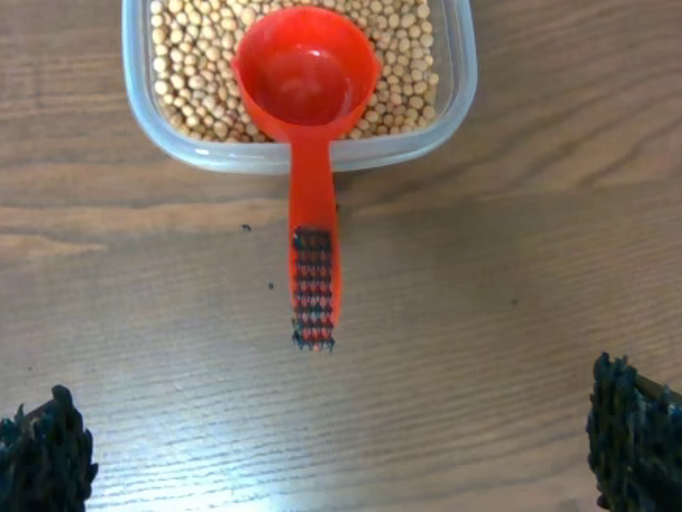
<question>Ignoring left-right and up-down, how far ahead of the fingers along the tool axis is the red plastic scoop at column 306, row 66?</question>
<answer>18.1 cm</answer>
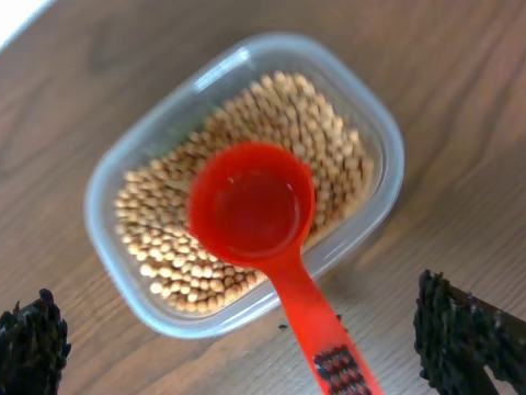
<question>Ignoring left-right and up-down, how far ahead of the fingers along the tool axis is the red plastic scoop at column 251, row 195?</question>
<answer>10.3 cm</answer>
